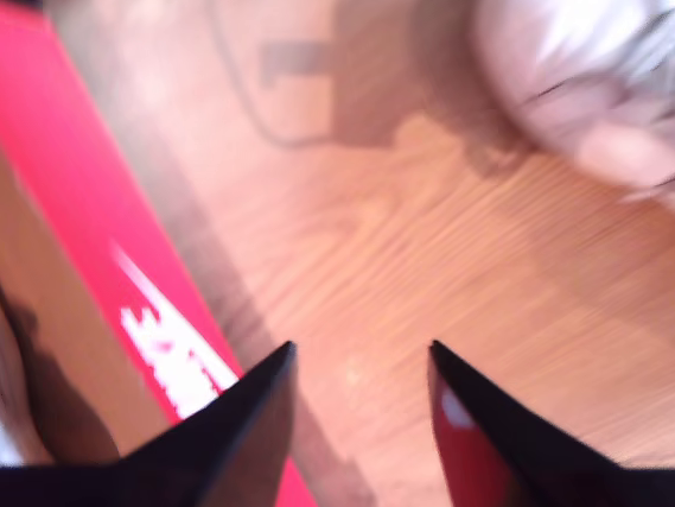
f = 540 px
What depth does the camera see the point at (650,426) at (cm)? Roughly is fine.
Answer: Approximately 28 cm.
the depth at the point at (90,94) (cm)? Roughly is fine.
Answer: Around 29 cm.
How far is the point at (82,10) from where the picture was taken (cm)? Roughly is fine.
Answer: Close to 28 cm.
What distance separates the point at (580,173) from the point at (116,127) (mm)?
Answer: About 242 mm, straight-line.
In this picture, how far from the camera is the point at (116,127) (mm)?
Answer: Close to 292 mm.
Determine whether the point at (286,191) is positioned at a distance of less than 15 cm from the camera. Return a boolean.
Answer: false
